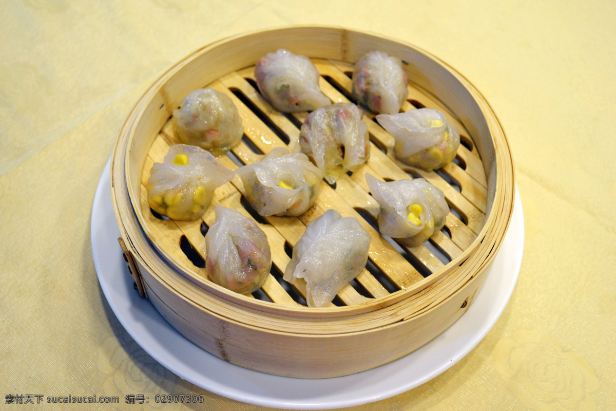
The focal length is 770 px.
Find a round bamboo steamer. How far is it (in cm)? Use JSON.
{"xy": [391, 269], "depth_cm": 48.6}
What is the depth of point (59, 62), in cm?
66.1
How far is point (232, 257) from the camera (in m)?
0.463
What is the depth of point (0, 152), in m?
0.597
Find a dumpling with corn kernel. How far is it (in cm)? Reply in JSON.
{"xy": [281, 183], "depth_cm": 49.6}
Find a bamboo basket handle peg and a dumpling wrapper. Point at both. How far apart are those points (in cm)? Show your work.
Bamboo basket handle peg: at (132, 268), depth ≈ 46.6 cm
Dumpling wrapper: at (328, 256), depth ≈ 46.6 cm
Gap across the image ≈ 11.8 cm
Depth gap = 46.6 − 46.6 = 0.0 cm
Total distance = √(gap across the image² + depth gap²) = √(11.8² + 0.0²) = 11.8 cm
